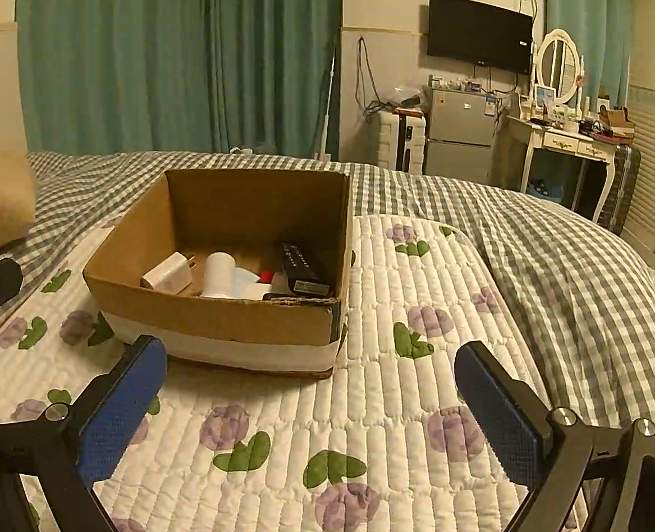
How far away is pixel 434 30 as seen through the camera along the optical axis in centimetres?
171.1

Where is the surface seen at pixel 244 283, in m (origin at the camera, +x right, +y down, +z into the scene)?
(-0.084, 0.019, 0.347)

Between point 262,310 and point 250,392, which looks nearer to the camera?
point 262,310

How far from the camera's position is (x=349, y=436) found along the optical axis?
0.809 ft

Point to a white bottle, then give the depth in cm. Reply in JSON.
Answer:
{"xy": [219, 274], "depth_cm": 32.5}

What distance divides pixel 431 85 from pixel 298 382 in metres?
2.055

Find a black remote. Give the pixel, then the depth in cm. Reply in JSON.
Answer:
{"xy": [303, 267], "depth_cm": 31.5}

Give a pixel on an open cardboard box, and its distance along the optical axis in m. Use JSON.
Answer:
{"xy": [223, 317], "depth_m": 0.241}

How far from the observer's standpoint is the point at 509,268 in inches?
14.83

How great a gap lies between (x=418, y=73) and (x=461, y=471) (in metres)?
2.240

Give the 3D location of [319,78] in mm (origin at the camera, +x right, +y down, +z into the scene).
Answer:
(-47, -1243, 2067)

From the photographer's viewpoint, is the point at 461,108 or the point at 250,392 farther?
the point at 461,108

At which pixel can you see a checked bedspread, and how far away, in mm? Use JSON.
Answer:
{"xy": [566, 267], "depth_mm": 324}

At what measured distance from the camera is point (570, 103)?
174.9 cm

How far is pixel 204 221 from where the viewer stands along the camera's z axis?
1.343 feet

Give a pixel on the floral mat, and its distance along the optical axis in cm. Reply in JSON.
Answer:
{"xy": [369, 424], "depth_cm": 25.2}

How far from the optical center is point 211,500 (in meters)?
0.197

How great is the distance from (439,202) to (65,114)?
1299 millimetres

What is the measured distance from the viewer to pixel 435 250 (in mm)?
424

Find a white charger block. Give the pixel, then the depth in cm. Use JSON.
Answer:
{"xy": [167, 273], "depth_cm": 34.0}

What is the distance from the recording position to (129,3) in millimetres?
1047

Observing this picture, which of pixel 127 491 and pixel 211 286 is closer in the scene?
pixel 127 491

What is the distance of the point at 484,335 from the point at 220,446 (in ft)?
0.820
